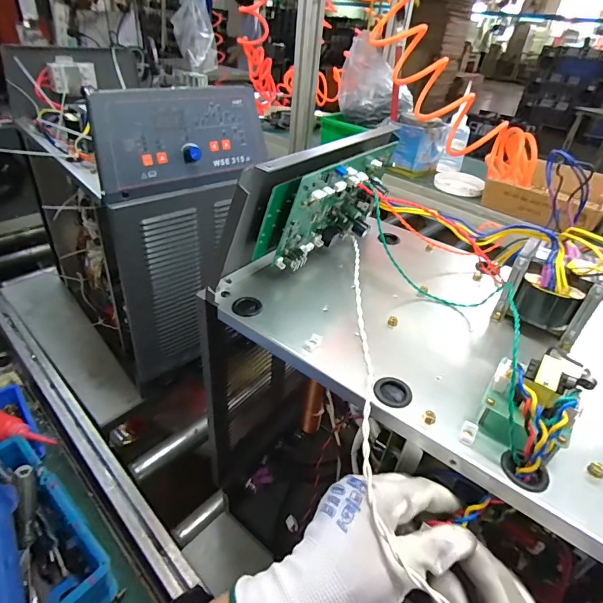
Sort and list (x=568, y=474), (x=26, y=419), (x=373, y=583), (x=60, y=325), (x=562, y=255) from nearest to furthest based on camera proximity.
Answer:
(x=373, y=583)
(x=568, y=474)
(x=562, y=255)
(x=26, y=419)
(x=60, y=325)

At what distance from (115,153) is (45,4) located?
1.45 metres

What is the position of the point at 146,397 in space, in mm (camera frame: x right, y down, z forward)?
(-317, 193, 818)

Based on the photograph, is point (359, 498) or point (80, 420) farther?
point (80, 420)

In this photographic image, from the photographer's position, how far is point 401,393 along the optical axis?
1.065ft

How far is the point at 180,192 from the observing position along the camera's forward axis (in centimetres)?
62.0

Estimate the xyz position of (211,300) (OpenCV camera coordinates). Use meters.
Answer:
(-0.090, -0.002, 0.397)

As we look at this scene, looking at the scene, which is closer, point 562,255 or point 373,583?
point 373,583

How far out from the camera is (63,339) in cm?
94.2

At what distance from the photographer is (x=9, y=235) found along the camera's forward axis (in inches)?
53.82

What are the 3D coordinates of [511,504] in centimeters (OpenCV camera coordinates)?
(15.5, 14.9, 30.3)

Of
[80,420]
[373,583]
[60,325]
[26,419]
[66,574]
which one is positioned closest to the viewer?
[373,583]

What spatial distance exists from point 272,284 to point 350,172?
148 mm

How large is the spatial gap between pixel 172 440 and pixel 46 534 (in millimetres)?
243

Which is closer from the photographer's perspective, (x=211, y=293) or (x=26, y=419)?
(x=211, y=293)

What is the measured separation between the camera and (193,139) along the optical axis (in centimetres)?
60.6

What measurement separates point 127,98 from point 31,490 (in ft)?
1.83

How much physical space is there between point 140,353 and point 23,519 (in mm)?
302

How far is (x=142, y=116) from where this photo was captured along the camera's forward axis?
54.3 centimetres

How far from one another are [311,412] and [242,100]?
0.53 meters

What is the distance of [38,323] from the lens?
0.99 metres

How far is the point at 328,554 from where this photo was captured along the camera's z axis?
0.833 ft

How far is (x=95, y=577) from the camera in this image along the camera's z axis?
48.6 centimetres
